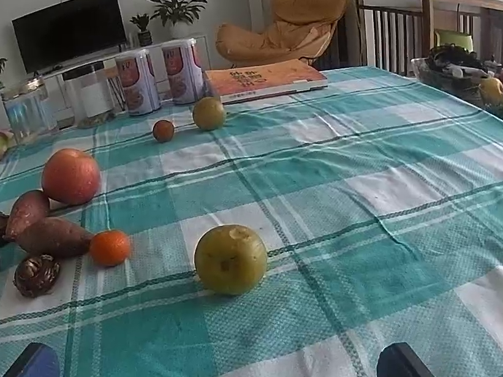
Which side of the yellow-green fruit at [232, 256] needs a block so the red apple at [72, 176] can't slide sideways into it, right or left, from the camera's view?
left
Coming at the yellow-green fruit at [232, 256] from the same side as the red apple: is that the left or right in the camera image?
left
